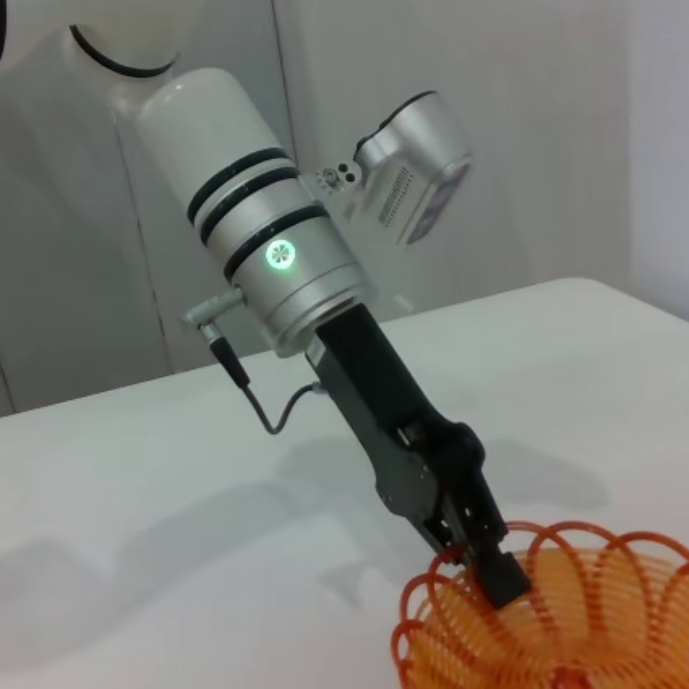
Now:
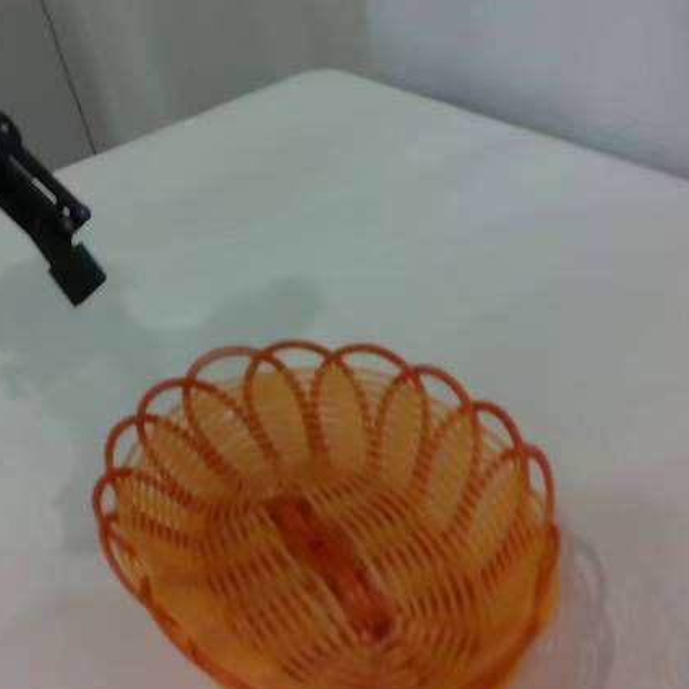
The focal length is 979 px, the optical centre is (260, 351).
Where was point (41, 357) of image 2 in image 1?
[314, 509]
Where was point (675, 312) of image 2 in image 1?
out of view
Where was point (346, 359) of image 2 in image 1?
[630, 544]
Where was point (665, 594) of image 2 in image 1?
out of view
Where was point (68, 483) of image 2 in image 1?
[346, 627]
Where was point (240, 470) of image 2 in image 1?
[521, 637]
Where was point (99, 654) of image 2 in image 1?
out of view
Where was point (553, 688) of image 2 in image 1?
out of view
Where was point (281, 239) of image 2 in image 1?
[536, 426]
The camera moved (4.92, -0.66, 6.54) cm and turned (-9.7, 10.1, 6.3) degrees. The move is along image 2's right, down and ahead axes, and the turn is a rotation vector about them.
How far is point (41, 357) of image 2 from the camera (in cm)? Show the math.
Match in image 1: (314, 509)
Lens distortion: small
With the camera's turn undone = (314, 509) rotated by (9.7, -10.1, -6.3) degrees = (149, 345)
Shift in x = 149 − 41 = 108 px
Pixels from centre = 149 − 260 = -111 px
Depth = (focal length × move right − pixels from centre × move ahead) ÷ shift = (979 × 4.92 − (-111) × 6.54) ÷ 108 = (4816.68 − (-725.94)) ÷ 108 = 5542.62 ÷ 108 = 51.3 cm
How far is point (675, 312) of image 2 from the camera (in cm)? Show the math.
Match in image 1: out of view, so can't triangulate
Estimated depth ≈ 45.0 cm
